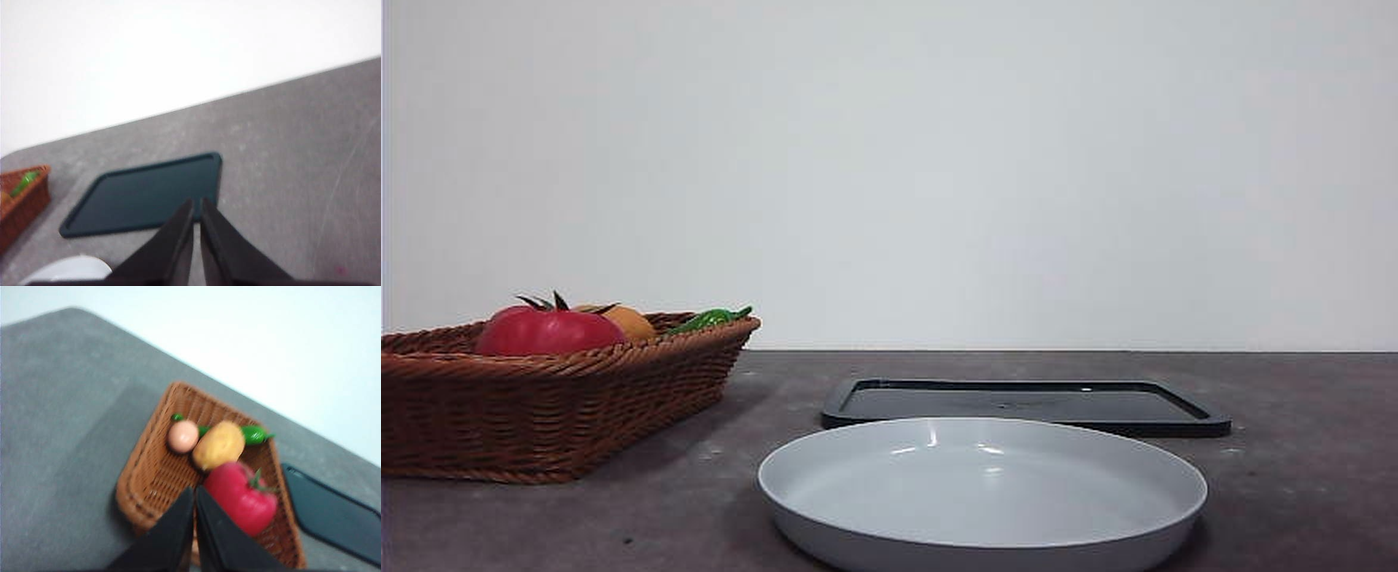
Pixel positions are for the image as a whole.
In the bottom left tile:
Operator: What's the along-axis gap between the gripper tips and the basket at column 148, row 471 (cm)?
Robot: 16.0
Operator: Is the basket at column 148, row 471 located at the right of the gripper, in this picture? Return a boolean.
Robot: false
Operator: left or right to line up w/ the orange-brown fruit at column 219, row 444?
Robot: right
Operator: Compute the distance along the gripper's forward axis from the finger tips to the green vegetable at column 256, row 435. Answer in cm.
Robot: 30.4
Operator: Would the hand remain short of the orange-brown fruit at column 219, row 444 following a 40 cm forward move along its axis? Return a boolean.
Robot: false
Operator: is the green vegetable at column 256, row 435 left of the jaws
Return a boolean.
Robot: false
